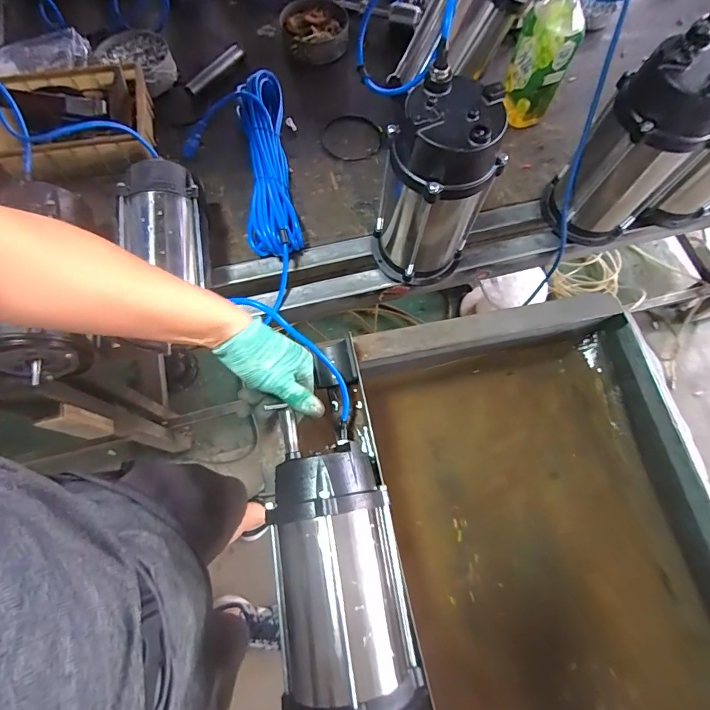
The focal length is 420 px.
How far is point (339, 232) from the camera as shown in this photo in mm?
683

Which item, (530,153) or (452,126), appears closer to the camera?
(452,126)

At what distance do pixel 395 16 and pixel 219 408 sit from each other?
1.016 m

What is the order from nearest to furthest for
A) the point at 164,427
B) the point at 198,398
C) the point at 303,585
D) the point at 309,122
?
the point at 303,585 < the point at 309,122 < the point at 164,427 < the point at 198,398

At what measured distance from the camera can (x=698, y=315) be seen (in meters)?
1.413

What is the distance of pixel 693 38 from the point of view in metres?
0.475

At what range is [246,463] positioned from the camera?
1.314 metres

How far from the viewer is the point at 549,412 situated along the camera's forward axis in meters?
0.750

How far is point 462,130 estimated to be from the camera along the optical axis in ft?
1.405

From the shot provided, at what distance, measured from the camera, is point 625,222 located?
64.0 cm

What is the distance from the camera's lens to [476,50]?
2.089ft

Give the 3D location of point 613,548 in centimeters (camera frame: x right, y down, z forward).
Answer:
(42.3, 31.6, 67.8)

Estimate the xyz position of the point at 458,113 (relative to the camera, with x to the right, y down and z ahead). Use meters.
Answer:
(0.108, -0.250, 0.432)

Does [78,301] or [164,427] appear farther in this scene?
[164,427]

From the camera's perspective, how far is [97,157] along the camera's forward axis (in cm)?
68.4

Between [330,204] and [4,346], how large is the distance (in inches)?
19.55

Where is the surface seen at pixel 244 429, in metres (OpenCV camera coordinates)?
(-0.357, 0.243, 1.348)

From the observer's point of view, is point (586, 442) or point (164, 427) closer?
point (586, 442)

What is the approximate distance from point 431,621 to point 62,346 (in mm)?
659

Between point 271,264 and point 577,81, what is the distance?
27.06 inches

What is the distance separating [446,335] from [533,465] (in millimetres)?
311

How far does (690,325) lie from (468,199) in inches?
53.87

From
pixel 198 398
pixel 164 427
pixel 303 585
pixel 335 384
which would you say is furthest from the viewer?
pixel 198 398
